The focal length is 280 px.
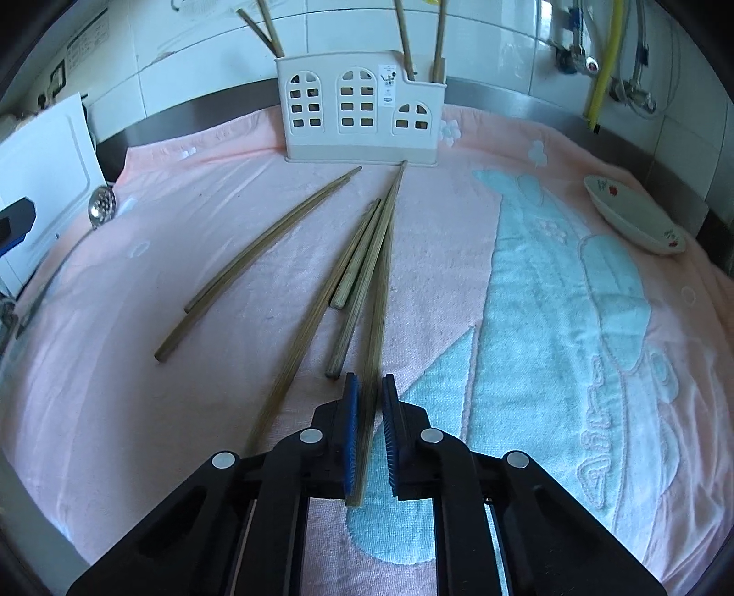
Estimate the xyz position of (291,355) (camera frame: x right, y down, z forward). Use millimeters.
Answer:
(-38, 22, 138)

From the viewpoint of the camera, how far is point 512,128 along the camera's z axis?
301mm

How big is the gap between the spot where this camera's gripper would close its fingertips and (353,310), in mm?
46

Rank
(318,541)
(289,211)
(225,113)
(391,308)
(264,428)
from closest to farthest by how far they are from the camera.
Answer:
(318,541)
(264,428)
(391,308)
(289,211)
(225,113)

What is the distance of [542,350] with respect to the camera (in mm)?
140

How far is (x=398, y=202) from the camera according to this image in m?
0.239

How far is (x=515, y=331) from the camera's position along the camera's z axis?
0.148 meters

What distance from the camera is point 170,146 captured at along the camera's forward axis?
1.103 feet

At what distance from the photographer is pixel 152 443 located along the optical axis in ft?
0.335

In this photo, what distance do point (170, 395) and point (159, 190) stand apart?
0.331m

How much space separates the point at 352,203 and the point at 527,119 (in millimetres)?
315

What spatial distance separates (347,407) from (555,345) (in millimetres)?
130

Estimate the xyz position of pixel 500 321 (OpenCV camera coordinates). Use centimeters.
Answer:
(7.9, 0.6, 15.3)

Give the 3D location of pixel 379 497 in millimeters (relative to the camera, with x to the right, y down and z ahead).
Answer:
(5, 75, 97)

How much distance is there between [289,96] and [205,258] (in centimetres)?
21.9

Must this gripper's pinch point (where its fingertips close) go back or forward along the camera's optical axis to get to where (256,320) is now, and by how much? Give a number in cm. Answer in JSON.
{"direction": "forward", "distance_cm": 2.4}

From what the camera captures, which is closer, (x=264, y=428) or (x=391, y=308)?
(x=264, y=428)

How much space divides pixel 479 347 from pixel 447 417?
0.145ft

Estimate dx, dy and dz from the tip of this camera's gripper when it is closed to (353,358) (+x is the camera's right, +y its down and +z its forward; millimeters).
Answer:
(-7, -14, 10)

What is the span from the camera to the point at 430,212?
23.0 cm

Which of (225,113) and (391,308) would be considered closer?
(391,308)

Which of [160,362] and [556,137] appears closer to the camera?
[160,362]

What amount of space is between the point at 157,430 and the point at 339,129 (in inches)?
12.96

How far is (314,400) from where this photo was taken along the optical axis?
0.408ft

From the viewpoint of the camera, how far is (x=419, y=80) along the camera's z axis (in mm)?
257

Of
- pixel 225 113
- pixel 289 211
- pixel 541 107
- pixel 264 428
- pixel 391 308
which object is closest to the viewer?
pixel 264 428

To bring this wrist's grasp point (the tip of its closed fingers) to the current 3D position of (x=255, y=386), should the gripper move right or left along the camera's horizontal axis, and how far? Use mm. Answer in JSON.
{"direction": "left", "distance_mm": 55}
